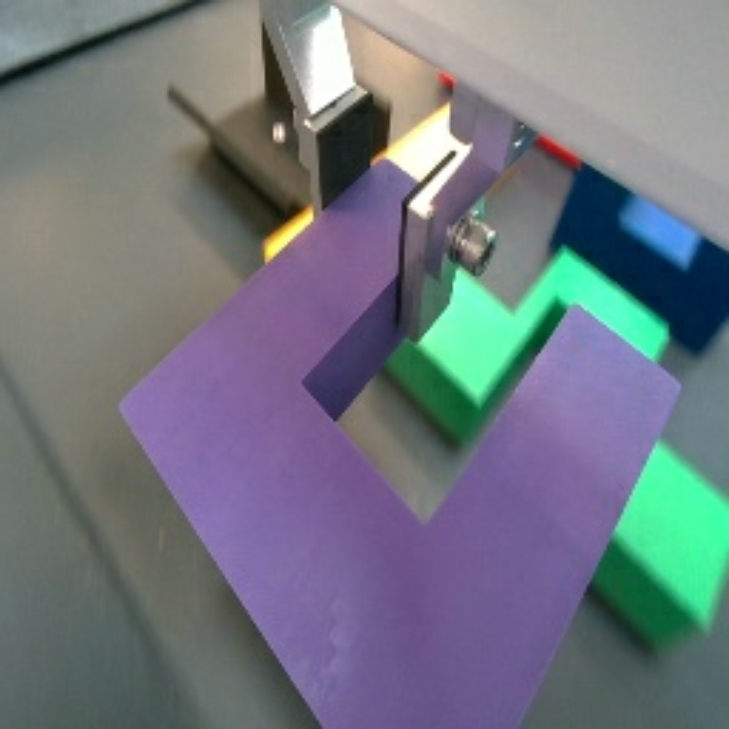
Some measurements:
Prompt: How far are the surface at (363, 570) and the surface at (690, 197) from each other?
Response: 7.9 centimeters

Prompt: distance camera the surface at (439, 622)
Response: 9.6 centimeters

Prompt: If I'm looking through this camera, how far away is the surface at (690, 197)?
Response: 5.8 centimeters

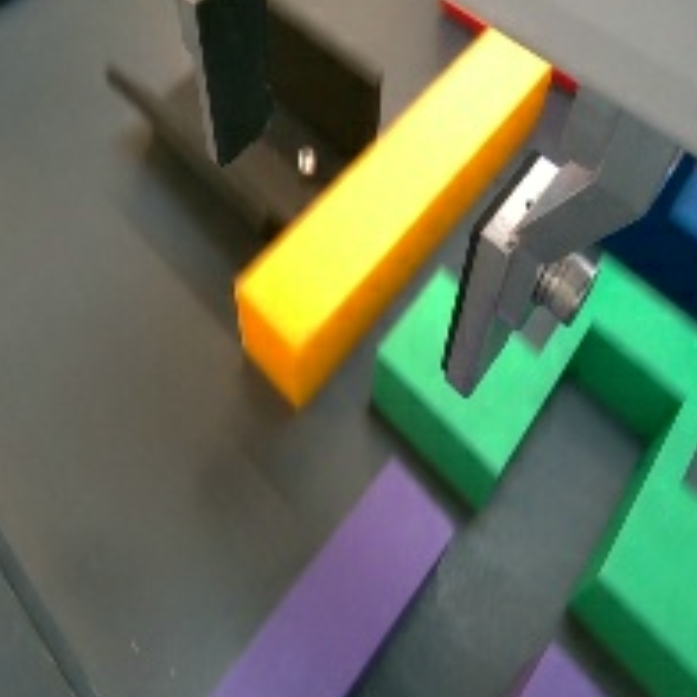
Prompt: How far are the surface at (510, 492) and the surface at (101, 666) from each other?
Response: 17.1 centimeters

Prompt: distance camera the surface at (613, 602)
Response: 19.8 centimeters

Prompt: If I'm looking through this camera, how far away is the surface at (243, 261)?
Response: 28.3 centimeters

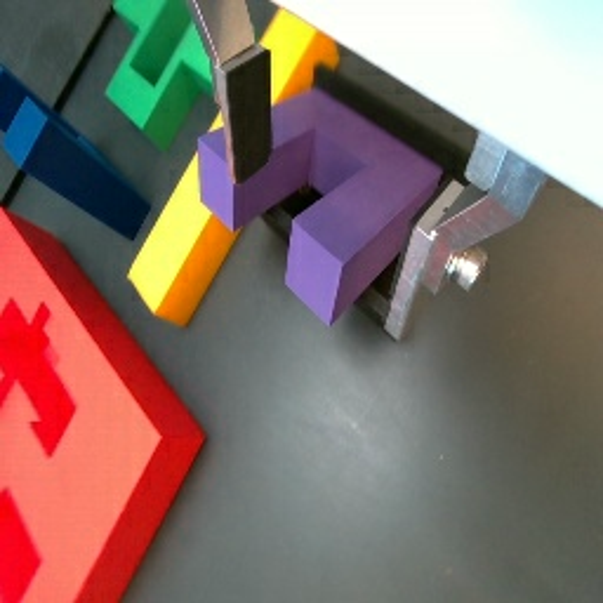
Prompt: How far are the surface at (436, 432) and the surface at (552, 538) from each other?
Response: 6.7 centimeters

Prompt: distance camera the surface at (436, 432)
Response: 21.9 centimeters

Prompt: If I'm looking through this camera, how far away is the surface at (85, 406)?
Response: 24.2 centimeters

